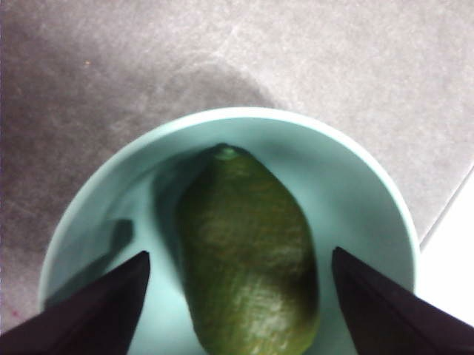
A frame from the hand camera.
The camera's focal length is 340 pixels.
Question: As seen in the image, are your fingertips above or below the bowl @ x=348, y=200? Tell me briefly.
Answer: In the image, the fingertips are below the bowl @ x=348, y=200.

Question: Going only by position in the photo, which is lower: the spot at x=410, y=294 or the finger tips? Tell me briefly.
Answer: The spot at x=410, y=294 is lower in the photo.

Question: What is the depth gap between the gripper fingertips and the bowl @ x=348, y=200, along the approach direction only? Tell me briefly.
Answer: Close to 16 mm.

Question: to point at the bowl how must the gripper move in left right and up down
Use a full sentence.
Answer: The move is 41 mm to the right and 16 mm up.

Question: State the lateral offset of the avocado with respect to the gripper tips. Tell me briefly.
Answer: Around 1 mm to the right.

